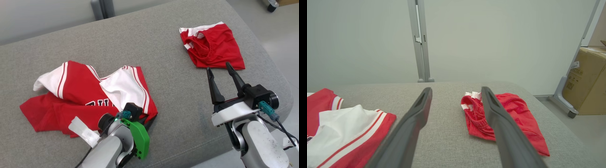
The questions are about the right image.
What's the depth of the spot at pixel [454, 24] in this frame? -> 599 mm
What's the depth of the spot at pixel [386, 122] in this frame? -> 247 mm
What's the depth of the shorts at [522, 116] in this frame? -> 273 mm
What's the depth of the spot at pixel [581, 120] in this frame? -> 793 mm
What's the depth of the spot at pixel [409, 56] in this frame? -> 639 mm
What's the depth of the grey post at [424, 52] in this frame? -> 649 mm
